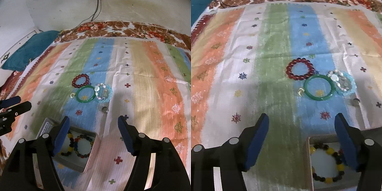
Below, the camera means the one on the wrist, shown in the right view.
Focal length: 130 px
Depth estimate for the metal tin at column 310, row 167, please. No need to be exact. 16 cm
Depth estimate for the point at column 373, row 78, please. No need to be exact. 31 cm
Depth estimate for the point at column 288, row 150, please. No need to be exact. 23 cm
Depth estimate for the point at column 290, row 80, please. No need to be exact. 32 cm
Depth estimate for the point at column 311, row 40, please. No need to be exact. 39 cm
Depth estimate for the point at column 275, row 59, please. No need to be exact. 36 cm
